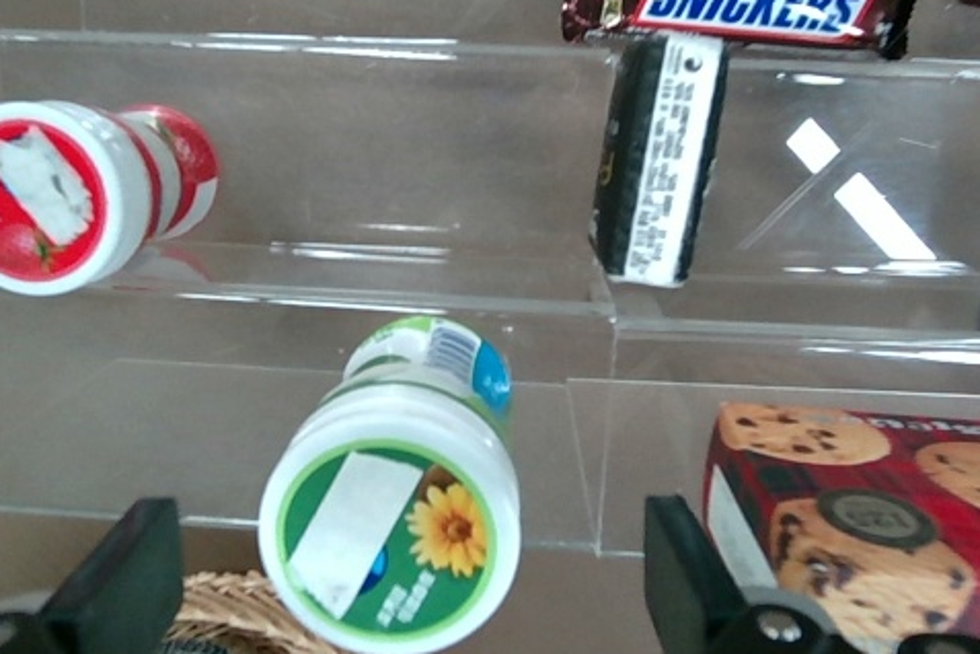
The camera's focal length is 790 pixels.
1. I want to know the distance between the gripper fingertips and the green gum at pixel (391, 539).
The gap is 11 millimeters.
